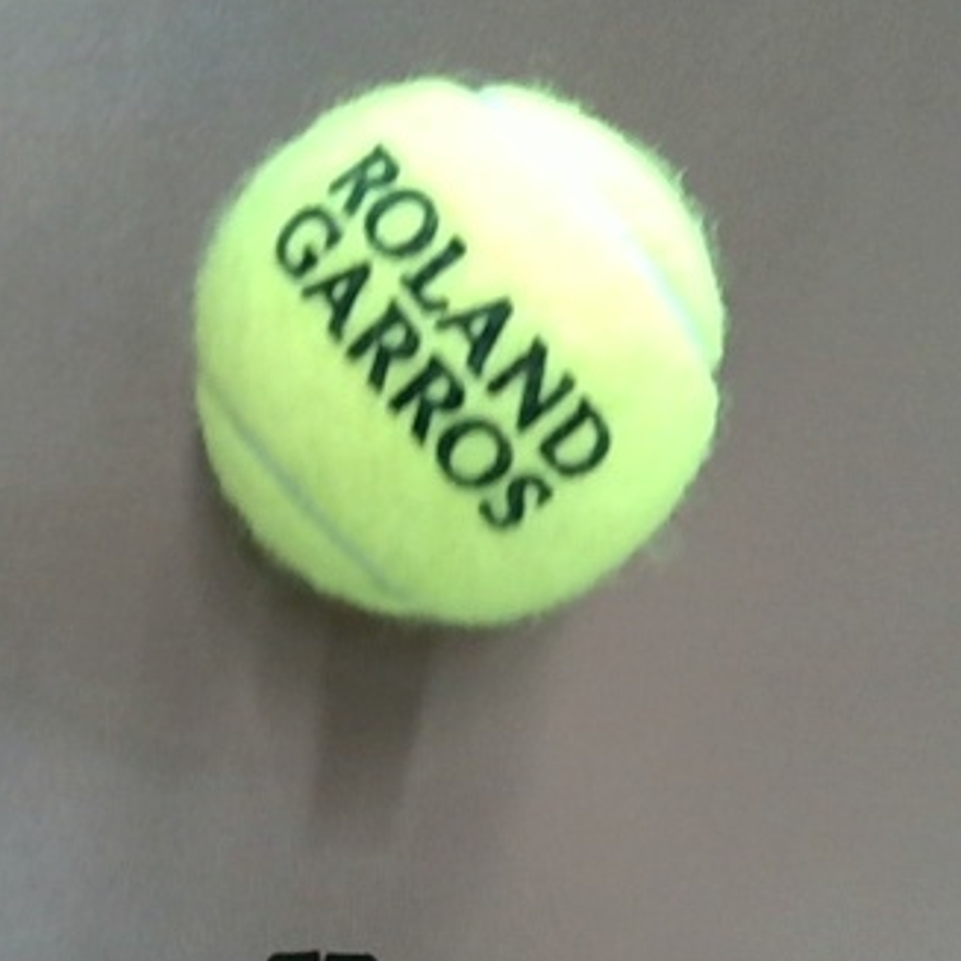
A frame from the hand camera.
Q1. How wide is the tennis ball, so I know how far to open the claw, in inches?
A1. 2.4 inches

Q2. Camera-to-tennis ball range, in inches?
A2. 4.8 inches

